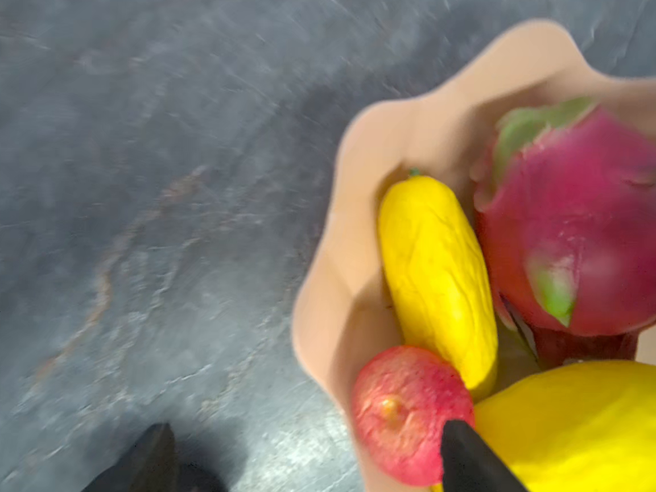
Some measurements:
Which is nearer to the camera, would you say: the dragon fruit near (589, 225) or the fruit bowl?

dragon fruit

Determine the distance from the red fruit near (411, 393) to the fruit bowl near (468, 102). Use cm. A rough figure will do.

14

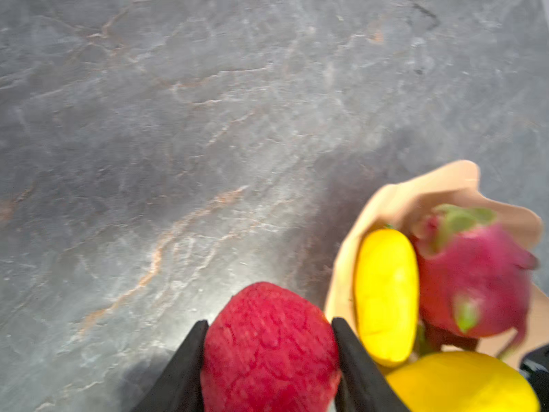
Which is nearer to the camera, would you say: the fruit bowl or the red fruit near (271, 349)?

red fruit

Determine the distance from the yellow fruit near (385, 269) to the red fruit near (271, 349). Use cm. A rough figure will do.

15

